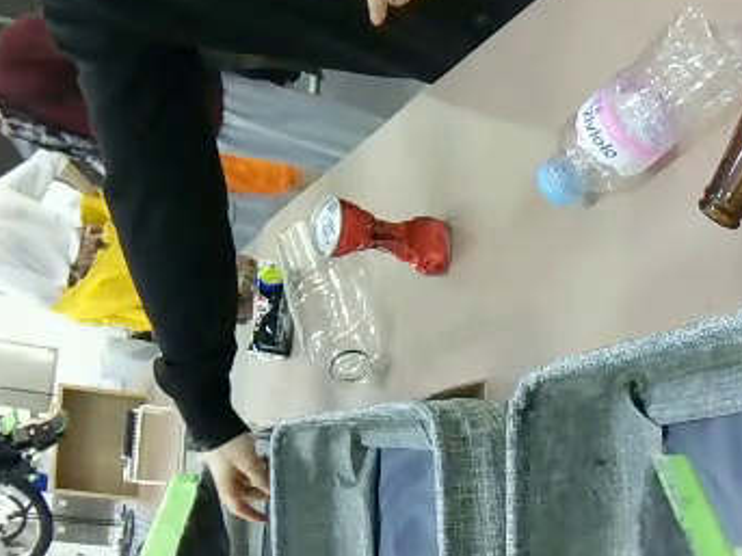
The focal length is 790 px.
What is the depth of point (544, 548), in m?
0.426
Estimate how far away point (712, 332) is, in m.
0.313
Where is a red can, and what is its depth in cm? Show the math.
Location: (383, 239)
Opposite edges: (308, 223), (450, 249)
Size in the image = √((450 - 308)² + (249 - 223)²) = 144 px
Actual size ≈ 12.9 cm
Distance from the camera = focal length · actual size / size in the image = 790 · 12.9 / 144 = 70.8 cm
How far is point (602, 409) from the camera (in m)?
0.458
